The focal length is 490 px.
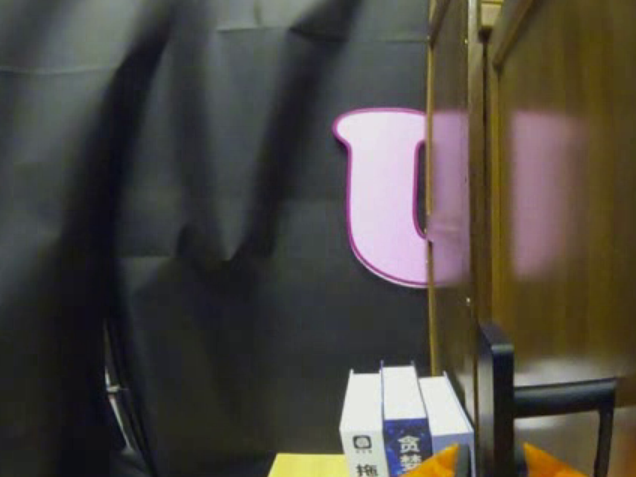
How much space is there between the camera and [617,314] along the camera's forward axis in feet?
0.43

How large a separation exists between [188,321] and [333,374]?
0.25 metres

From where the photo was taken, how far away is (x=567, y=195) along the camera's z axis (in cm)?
17.8

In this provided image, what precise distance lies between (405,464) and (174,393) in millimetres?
408

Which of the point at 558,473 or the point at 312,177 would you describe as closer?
the point at 558,473

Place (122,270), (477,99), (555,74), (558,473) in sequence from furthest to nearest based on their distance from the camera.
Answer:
1. (122,270)
2. (477,99)
3. (555,74)
4. (558,473)

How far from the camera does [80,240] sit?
55.4 cm

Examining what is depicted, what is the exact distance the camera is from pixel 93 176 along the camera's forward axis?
1.877 feet

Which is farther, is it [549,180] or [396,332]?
[396,332]

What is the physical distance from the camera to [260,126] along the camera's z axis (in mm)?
680

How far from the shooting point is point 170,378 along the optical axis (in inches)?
25.42

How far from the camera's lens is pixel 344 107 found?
71.4 centimetres

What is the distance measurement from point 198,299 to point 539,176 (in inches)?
21.44

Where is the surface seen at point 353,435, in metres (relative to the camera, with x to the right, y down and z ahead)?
(0.018, 0.180, 0.361)

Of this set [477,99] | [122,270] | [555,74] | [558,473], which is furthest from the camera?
[122,270]

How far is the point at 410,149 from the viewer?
71.9 cm

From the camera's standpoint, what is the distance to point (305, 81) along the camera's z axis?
0.70 meters

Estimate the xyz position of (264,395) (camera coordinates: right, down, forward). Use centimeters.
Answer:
(-9.7, 26.9, 71.4)

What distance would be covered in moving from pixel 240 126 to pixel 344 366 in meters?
0.44

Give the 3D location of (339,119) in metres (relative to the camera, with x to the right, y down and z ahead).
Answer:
(0.026, -0.204, 0.715)

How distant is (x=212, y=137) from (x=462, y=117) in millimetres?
417

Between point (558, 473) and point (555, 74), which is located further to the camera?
point (555, 74)

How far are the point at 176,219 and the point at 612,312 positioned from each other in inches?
23.32
